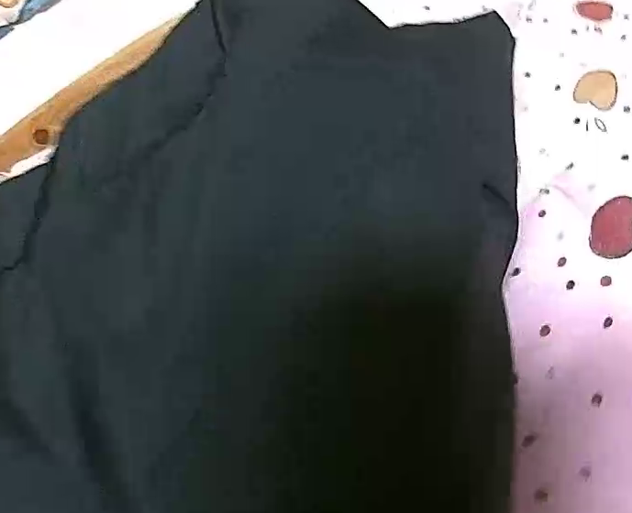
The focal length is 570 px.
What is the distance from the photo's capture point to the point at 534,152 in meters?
0.16

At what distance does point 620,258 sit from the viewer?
0.12m

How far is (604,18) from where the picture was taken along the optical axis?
0.590ft

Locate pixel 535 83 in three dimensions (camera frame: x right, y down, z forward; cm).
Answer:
(7.3, -6.1, 17.6)

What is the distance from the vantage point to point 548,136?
16.0cm

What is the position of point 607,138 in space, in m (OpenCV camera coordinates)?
(0.083, -0.038, 0.147)

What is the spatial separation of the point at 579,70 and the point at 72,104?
0.48 m

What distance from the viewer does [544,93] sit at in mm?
171

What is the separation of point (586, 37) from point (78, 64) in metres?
0.52

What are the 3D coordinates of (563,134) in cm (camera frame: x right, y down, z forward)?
(7.4, -4.0, 15.7)

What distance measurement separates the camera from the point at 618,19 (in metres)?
0.18

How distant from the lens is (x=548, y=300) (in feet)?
0.41

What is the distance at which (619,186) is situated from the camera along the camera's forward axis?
0.14 metres

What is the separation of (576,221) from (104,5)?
526 millimetres

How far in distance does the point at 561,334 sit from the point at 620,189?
4.7 centimetres

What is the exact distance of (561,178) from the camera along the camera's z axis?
148mm
